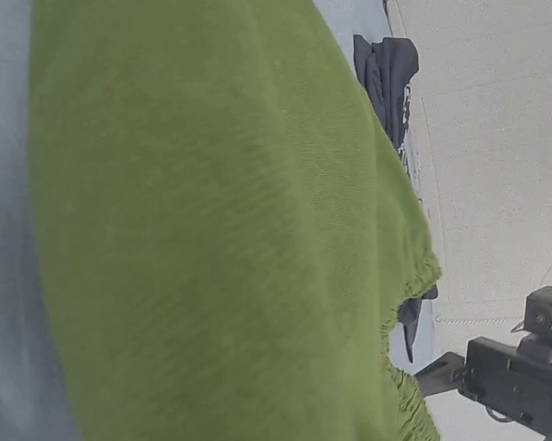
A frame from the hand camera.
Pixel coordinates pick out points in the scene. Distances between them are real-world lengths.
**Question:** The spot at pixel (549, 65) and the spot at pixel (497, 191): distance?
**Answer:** Approx. 33.5 cm

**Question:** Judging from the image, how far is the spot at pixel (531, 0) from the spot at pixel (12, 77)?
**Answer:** Approx. 107.0 cm

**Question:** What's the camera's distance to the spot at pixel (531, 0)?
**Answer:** Approx. 67.3 cm

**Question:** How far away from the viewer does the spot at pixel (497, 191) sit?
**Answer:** Approx. 70.2 cm

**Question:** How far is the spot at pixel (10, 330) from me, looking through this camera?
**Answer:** Approx. 6.2 cm

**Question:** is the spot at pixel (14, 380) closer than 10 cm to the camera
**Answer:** Yep

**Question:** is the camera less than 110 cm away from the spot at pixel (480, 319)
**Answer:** Yep

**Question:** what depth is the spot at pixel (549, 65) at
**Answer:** Approx. 65.0 cm

